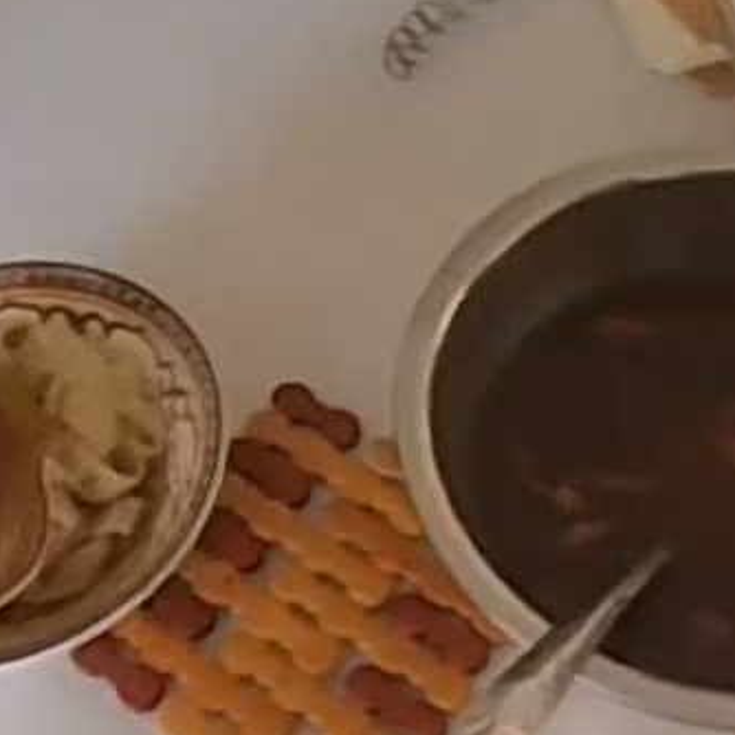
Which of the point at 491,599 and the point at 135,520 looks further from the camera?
the point at 135,520

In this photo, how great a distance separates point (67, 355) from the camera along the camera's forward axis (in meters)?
0.664

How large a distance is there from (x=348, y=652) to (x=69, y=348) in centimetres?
17.0

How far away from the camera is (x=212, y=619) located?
633mm

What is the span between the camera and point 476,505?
618mm

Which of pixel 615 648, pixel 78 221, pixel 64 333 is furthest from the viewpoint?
pixel 78 221

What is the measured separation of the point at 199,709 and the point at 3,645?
77 millimetres

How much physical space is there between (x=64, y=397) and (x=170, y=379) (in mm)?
44

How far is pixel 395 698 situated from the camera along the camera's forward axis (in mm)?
610

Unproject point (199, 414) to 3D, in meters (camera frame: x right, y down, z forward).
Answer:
(-0.066, 0.018, 0.631)

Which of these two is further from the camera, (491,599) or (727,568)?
(727,568)

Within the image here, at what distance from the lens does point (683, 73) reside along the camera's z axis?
79.0 centimetres

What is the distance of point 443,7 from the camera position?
811 millimetres

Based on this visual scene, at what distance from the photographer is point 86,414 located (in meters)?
0.652

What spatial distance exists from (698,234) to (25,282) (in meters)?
0.281

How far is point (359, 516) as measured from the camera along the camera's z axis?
2.141 feet

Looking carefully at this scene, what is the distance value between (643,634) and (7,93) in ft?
1.950

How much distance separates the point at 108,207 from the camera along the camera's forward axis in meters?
0.999

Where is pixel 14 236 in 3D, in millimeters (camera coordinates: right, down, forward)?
(-221, -82, 994)

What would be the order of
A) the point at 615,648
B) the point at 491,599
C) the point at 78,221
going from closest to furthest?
the point at 491,599, the point at 615,648, the point at 78,221

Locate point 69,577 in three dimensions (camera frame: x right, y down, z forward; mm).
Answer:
(-116, 81, 630)

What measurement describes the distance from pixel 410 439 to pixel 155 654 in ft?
0.459

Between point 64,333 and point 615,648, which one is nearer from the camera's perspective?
point 615,648
